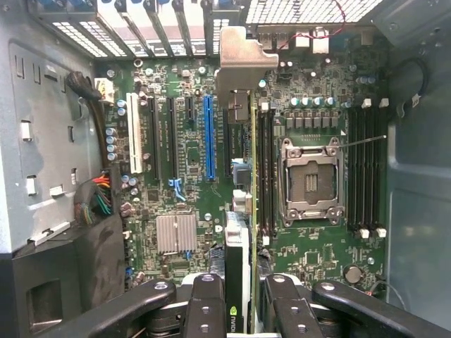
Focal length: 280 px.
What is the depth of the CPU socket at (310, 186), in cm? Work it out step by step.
Actual span ~ 8.3 cm
Edge pixels: (310, 147), (311, 218)
Apparent span = sqrt((311 - 310)**2 + (218 - 147)**2) = 71 px
Depth = focal length * actual span / apparent span = 280 * 8.3 / 71 = 32.7 cm
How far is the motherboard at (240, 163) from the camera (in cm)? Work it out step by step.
Actual span ~ 30.8 cm
Edge pixels: (118, 163), (385, 163)
Apparent span = 385 - 118 = 267 px
Depth = focal length * actual span / apparent span = 280 * 30.8 / 267 = 32.3 cm
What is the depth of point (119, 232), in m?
0.29
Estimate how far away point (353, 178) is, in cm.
32.1
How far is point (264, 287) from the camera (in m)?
0.10
